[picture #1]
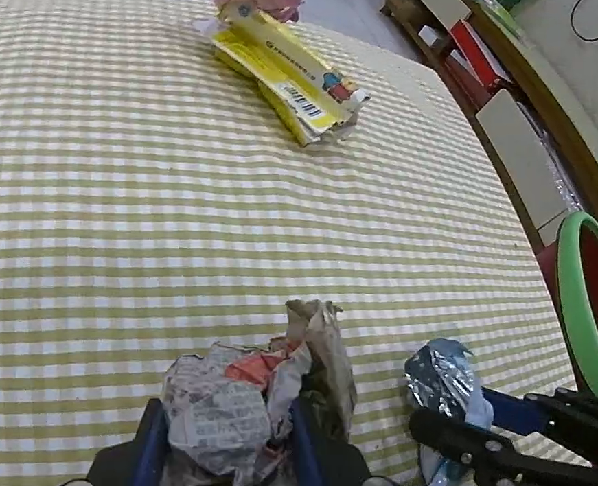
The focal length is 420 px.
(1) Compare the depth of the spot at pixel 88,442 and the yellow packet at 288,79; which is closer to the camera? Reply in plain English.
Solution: The spot at pixel 88,442 is nearer.
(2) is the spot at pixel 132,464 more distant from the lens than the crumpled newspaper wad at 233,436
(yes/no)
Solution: no
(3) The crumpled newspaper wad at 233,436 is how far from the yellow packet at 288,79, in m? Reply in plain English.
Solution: The distance is about 0.245 metres.
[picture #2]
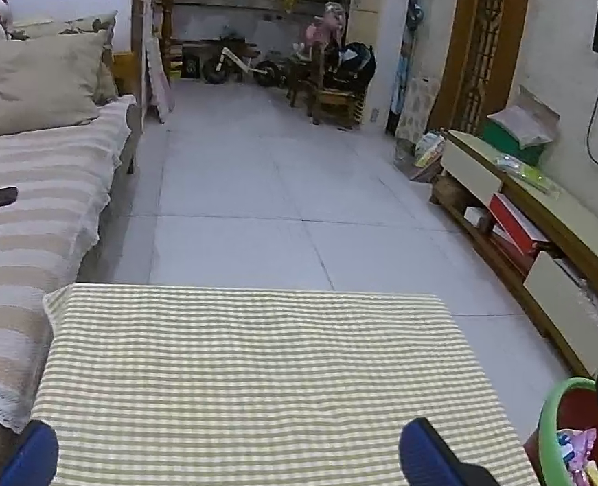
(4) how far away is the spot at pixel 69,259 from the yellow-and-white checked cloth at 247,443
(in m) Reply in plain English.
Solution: ~0.515 metres
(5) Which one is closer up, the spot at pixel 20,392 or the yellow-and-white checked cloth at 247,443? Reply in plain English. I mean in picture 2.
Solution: That's the yellow-and-white checked cloth at 247,443.
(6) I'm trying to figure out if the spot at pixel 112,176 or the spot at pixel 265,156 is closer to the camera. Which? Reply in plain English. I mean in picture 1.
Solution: Closer: the spot at pixel 112,176
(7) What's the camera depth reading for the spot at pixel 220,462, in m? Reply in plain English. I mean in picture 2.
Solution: The depth is 0.335 metres.
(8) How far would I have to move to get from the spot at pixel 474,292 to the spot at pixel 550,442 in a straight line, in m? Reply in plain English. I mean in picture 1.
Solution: Best guess: 0.137 metres.
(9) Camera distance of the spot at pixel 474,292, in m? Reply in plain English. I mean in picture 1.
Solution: 0.293 metres.
